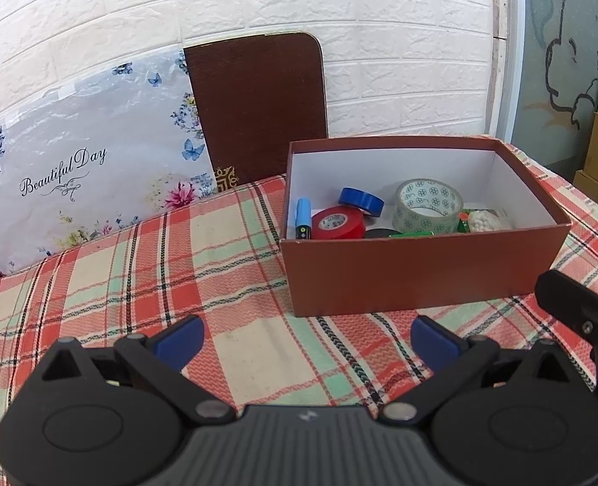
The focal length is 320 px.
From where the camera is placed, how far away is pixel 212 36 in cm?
37.7

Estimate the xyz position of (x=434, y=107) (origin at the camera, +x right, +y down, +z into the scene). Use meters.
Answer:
(0.288, -0.291, 0.592)

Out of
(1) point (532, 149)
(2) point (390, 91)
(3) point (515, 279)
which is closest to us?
(3) point (515, 279)

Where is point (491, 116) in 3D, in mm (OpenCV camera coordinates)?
(483, -319, 646)

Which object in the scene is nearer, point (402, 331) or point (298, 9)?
point (402, 331)

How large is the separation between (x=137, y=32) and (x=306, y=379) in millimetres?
479

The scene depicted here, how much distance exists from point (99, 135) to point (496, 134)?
0.872m

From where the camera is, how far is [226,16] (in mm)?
367

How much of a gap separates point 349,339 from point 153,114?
0.389m

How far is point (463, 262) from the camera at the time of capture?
245 millimetres

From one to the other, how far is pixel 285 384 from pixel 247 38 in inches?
17.31

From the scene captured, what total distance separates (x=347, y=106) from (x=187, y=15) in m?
0.316

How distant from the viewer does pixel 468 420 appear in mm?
51

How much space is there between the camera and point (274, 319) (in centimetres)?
30.3

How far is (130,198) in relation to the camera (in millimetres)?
445

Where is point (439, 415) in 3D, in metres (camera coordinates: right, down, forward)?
(0.029, 0.036, 0.054)

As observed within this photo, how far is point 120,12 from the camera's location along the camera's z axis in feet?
0.986

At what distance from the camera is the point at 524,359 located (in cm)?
6.9

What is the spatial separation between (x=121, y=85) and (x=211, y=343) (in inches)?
14.14

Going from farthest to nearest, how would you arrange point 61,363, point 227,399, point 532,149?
point 532,149, point 227,399, point 61,363

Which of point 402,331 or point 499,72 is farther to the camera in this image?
point 499,72

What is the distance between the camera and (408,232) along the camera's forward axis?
1.155 feet
